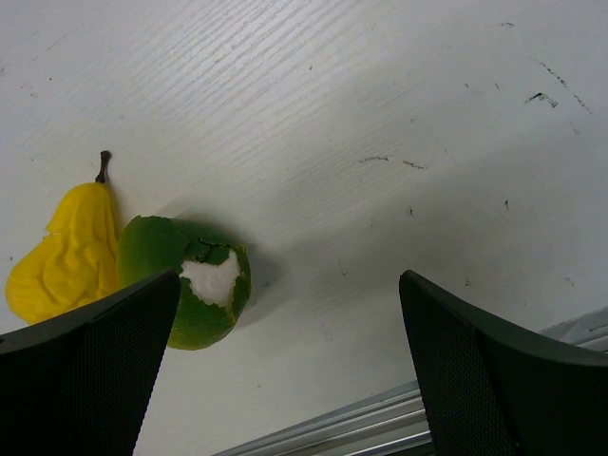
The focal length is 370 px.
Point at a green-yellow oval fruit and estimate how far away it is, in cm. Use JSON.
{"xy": [210, 261], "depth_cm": 19.6}
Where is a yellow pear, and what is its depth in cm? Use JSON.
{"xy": [68, 273], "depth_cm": 19.9}
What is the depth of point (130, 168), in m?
0.225
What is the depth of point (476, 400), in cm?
8.3
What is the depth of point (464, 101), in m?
0.188
